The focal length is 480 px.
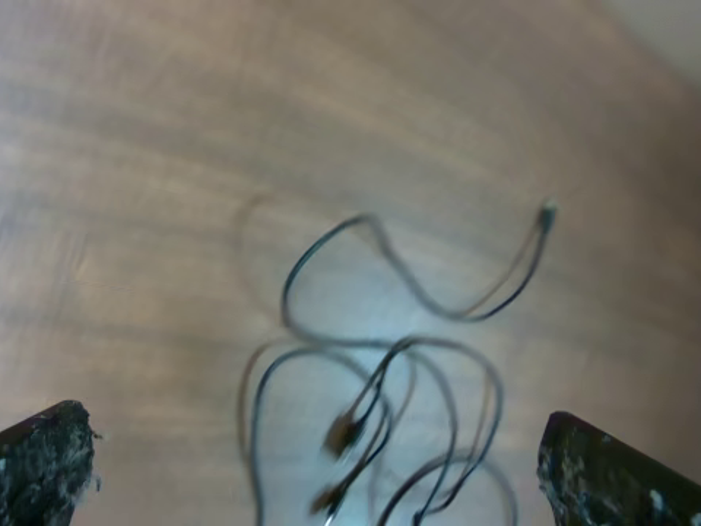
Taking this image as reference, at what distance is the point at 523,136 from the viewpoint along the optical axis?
38.4 centimetres

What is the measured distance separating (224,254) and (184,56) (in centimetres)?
10.8

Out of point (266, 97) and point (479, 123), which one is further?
point (479, 123)

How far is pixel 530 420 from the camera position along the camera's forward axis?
1.408 ft

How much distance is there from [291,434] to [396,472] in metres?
0.099

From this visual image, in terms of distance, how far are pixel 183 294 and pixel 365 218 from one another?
0.126 m

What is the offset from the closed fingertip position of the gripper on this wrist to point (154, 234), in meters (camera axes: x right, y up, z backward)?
(-0.098, 0.049, -0.150)

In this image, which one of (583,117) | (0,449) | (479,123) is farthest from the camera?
(583,117)

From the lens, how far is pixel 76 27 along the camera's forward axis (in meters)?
0.217

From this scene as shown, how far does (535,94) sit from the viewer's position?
0.385 meters

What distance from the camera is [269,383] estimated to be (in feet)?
0.951

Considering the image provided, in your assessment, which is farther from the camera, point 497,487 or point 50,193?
point 497,487

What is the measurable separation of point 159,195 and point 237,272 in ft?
0.199

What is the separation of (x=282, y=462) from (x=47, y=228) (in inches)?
7.69

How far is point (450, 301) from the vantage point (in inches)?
14.25

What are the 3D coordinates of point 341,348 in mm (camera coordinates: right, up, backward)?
(-7, -57, -315)

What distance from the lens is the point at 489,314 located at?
386 millimetres

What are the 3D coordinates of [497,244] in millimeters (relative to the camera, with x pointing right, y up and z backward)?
(115, 14, -381)

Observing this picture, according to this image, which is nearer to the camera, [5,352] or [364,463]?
[5,352]

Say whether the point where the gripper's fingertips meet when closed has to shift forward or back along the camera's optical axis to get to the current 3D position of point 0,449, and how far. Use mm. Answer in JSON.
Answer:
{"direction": "back", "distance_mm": 28}

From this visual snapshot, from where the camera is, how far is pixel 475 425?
0.391 metres

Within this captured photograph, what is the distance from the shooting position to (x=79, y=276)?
0.228 m

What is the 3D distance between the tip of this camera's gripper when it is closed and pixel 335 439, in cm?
24.1

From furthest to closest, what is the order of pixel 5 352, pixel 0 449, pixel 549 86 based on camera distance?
pixel 549 86 → pixel 5 352 → pixel 0 449

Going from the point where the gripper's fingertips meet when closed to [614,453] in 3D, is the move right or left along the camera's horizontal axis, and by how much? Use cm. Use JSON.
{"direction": "right", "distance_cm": 4.8}

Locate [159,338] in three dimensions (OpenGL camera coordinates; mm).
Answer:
(-104, -41, -252)

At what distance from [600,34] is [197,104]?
361 mm
